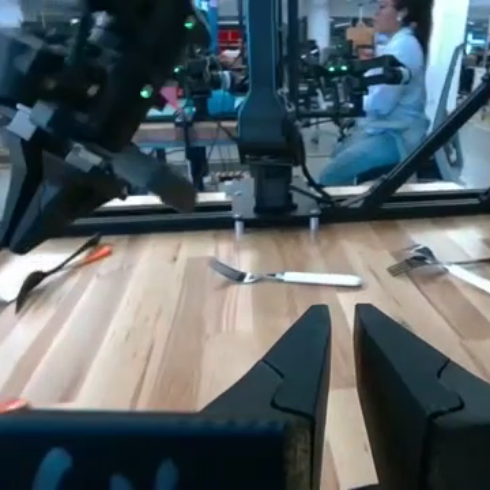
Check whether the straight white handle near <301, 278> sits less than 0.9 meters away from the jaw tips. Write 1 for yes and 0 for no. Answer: 1
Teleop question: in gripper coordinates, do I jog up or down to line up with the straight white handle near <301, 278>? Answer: down
